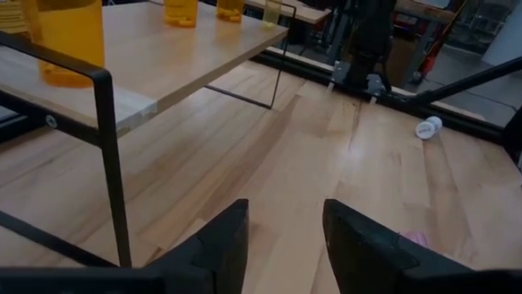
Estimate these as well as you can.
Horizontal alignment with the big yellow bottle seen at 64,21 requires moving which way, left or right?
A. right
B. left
B
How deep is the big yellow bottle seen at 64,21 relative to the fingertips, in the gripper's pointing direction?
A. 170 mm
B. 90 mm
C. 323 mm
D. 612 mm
B
